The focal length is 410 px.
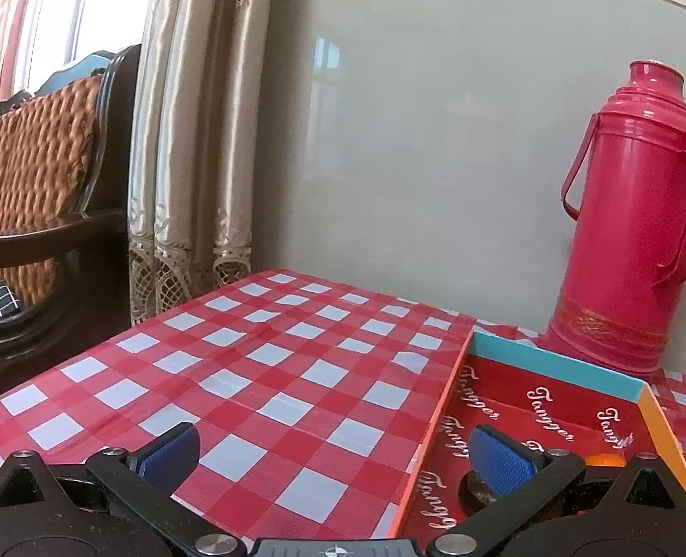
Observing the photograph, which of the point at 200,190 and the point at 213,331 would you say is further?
the point at 200,190

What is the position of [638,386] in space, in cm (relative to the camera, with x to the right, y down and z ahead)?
(24.7, 8.1, 26.5)

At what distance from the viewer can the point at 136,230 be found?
0.570m

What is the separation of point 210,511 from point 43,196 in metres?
0.761

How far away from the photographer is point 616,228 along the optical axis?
0.336 m

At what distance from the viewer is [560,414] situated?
0.300m

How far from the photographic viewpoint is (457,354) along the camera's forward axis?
1.333 ft

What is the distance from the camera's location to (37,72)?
3.664ft

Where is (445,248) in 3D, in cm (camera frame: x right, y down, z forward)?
(14.3, -4.4, 56.1)

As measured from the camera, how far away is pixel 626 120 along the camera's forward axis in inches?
12.25

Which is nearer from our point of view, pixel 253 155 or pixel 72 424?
pixel 72 424

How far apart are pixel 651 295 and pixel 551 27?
37.8 centimetres

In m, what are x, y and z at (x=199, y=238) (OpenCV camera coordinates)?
(-0.221, -0.066, 0.605)

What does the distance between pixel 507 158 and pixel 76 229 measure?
2.134ft

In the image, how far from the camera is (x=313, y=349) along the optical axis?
384 millimetres

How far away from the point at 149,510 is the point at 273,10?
0.735m

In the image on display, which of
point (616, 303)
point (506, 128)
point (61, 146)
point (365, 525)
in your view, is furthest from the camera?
point (61, 146)

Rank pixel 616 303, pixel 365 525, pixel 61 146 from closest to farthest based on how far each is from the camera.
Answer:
pixel 365 525, pixel 616 303, pixel 61 146

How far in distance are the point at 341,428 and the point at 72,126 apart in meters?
0.751

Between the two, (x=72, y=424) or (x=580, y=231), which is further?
(x=580, y=231)

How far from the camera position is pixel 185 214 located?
570mm

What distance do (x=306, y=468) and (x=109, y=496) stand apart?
0.178m

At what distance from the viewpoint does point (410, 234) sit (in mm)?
579
